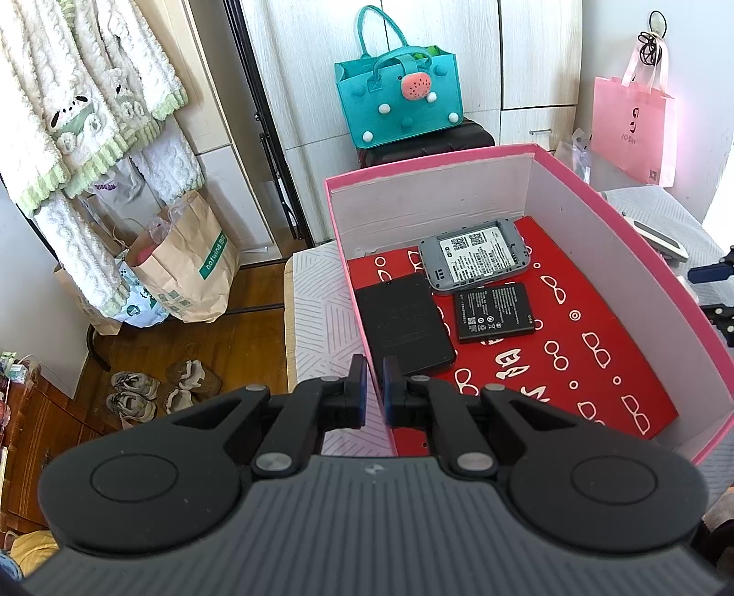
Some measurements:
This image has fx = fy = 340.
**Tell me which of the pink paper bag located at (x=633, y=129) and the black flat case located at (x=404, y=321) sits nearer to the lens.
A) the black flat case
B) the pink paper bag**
A

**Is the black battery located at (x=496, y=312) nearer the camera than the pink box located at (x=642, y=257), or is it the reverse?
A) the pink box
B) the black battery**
A

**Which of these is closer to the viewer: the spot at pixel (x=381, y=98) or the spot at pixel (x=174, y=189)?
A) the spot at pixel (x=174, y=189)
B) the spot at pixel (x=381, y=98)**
B

